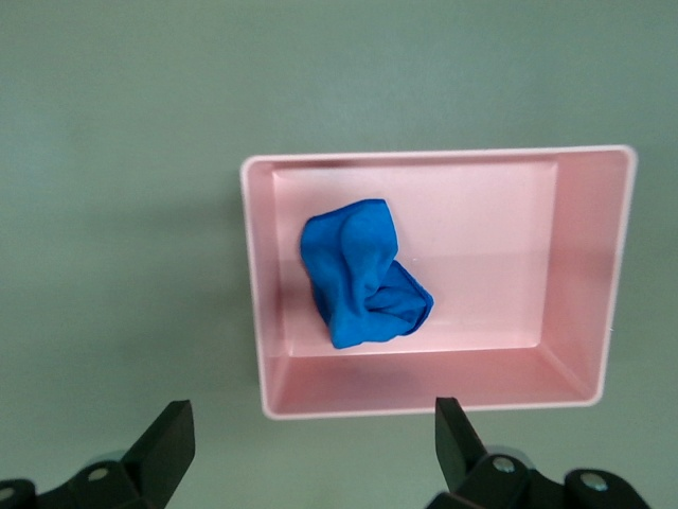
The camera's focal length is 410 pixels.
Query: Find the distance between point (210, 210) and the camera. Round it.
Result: 43 centimetres.
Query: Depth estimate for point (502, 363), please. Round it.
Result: 45 centimetres.
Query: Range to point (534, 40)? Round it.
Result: 39 centimetres.
